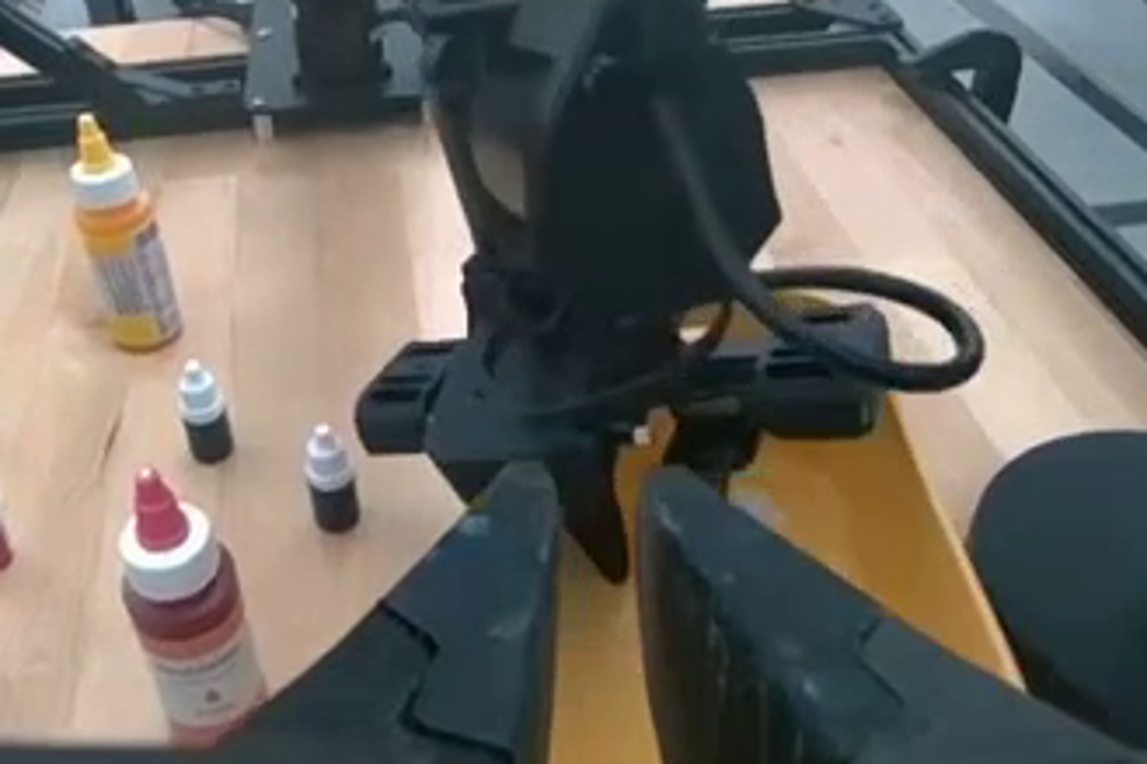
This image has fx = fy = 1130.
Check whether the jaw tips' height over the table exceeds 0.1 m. yes
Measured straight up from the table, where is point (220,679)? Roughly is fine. ~0.04 m
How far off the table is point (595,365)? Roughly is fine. ~0.13 m
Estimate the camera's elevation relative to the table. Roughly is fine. ~0.34 m
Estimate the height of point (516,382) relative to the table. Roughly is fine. ~0.12 m
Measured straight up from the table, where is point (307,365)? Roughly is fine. ~0.00 m
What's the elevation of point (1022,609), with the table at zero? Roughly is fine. ~0.02 m
